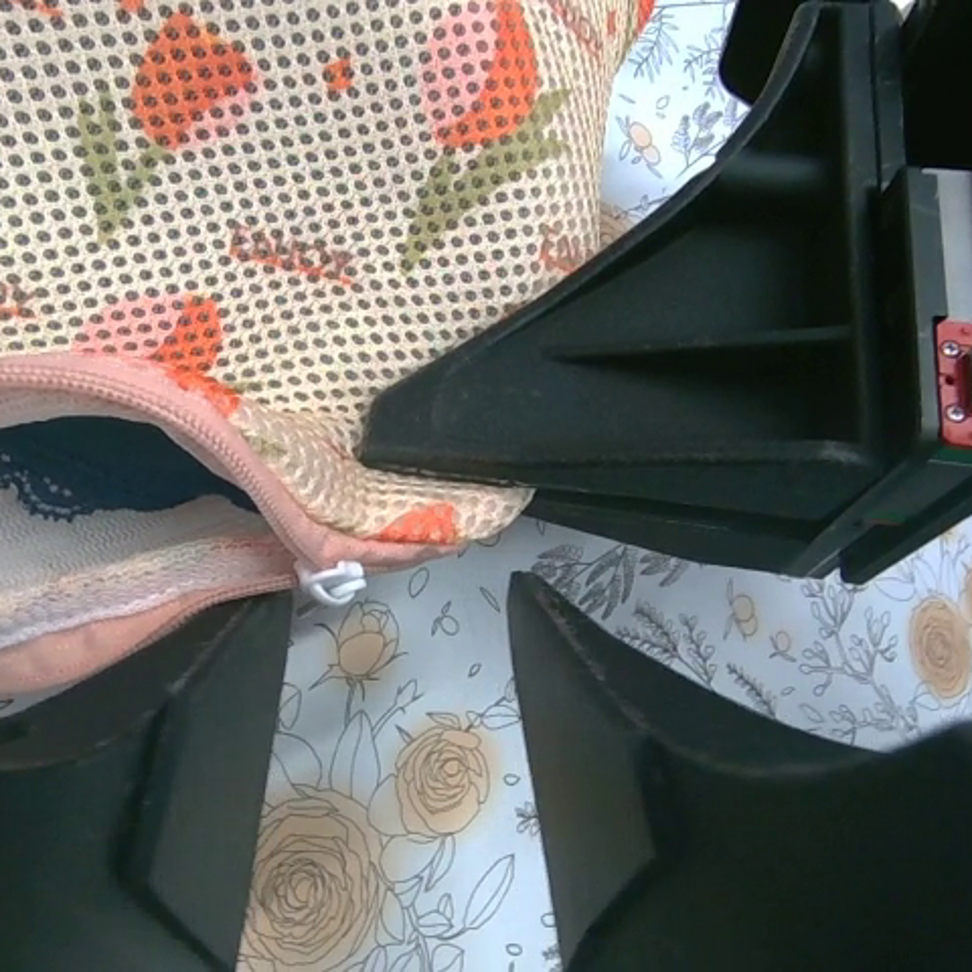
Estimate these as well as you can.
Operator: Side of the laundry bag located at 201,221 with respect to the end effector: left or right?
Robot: Left.
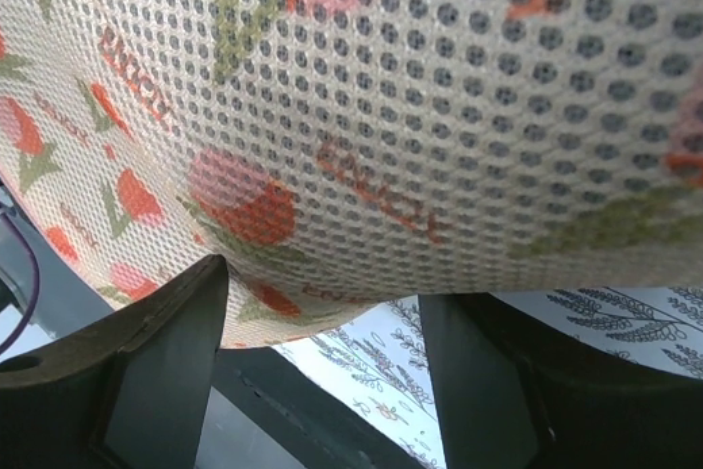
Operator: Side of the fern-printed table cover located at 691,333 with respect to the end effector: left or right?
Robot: Right.
